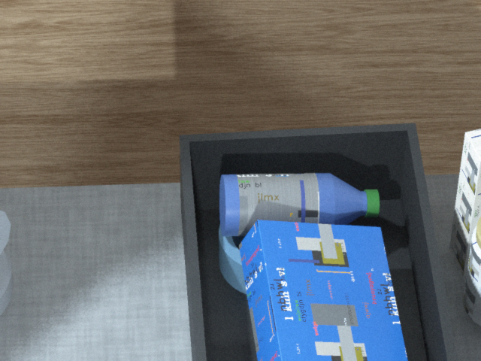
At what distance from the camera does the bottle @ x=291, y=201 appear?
2.15 m.
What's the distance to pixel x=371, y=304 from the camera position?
2.10 m.
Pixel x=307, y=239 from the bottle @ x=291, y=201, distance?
0.06 m.
